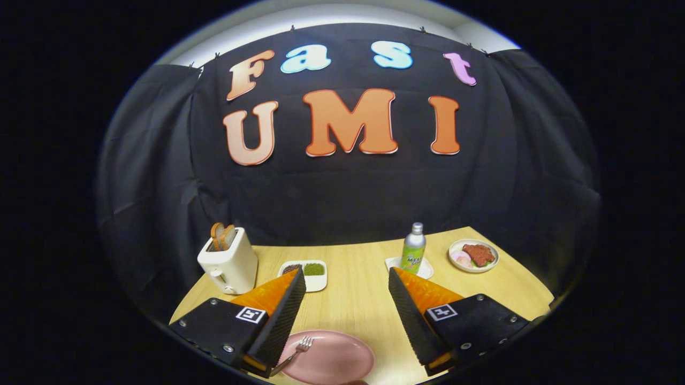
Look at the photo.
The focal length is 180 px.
(1) Would you say the small white dish at (309, 274) or the cream toaster at (228, 263) is farther from the camera?
Solution: the small white dish
(2) Which is closer: the green bottle at (413, 248), the point at (428, 149)?
Solution: the green bottle at (413, 248)
(3) How far away does the point at (400, 189) sit from the point where this was shot, in inches? Roughly is fine.
Solution: roughly 28 inches
(4) Which one is closer to the lens, the point at (374, 158) or the point at (310, 271), in this image?
Solution: the point at (310, 271)
(5) How far off is the point at (323, 234) from whoever took this picture, in inches? Roughly is fine.
Solution: roughly 32 inches
(6) The point at (467, 174) or the point at (266, 275): which one is farther away from the camera?
Solution: the point at (467, 174)
(7) Using depth, how far is the green bottle at (413, 248) from the cream toaster at (228, 263), in inches? Roughly is fine.
Solution: roughly 19 inches
